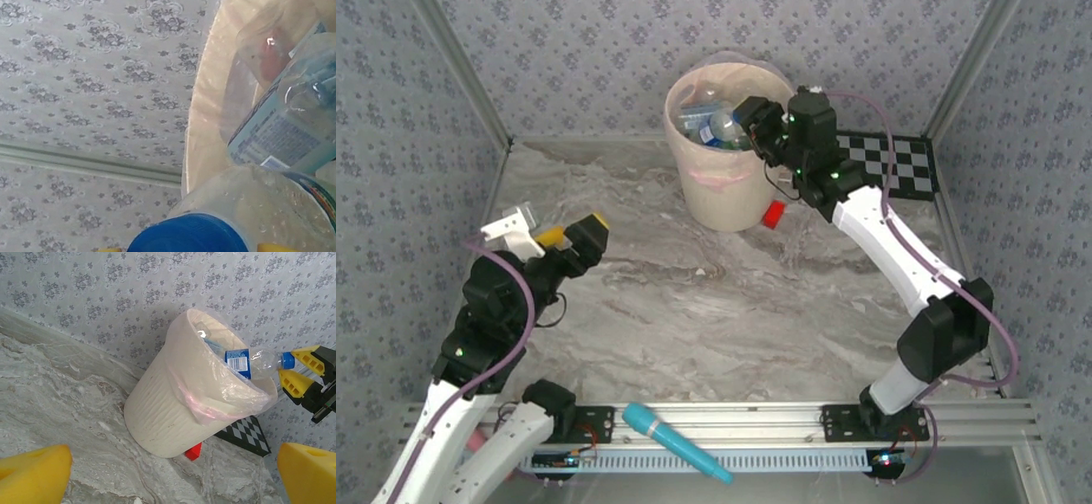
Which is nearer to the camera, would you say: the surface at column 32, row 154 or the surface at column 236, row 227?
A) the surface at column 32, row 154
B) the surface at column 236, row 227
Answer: B) the surface at column 236, row 227
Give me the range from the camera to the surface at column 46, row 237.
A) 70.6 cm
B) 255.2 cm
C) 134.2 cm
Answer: A) 70.6 cm
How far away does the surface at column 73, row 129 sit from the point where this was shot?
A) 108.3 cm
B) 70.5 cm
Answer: B) 70.5 cm
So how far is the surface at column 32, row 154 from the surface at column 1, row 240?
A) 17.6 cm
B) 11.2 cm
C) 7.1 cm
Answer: A) 17.6 cm
